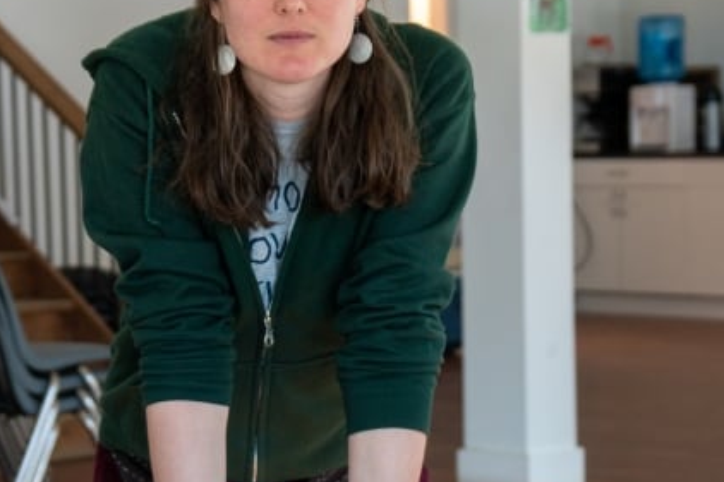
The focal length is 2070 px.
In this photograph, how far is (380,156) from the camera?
6.54ft

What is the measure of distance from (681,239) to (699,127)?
2.70 feet

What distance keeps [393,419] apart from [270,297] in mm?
195

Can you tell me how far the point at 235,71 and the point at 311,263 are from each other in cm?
21

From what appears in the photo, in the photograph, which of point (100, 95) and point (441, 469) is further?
point (441, 469)

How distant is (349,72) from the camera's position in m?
2.04

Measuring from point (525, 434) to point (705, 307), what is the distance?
648 centimetres

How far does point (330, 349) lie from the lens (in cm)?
217

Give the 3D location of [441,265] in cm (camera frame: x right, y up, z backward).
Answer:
(8, -2, -208)

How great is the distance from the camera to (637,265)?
44.3 feet

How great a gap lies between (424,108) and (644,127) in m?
11.5

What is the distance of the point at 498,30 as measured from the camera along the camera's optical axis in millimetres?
6949

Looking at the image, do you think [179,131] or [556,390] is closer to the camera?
[179,131]

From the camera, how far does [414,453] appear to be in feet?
6.67

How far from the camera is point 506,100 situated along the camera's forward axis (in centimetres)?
694

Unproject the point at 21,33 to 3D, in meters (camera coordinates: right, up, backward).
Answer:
(-1.68, 1.03, -10.18)

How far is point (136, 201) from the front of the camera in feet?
6.61

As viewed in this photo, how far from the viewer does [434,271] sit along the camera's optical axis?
2060 millimetres

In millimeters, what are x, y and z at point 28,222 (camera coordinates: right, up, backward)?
(-1590, 90, -9814)

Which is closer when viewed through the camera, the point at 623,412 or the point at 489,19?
the point at 489,19

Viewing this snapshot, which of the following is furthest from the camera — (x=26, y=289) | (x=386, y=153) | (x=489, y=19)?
(x=26, y=289)

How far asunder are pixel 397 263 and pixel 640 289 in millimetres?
11618

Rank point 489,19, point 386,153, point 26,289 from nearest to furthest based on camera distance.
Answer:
1. point 386,153
2. point 489,19
3. point 26,289
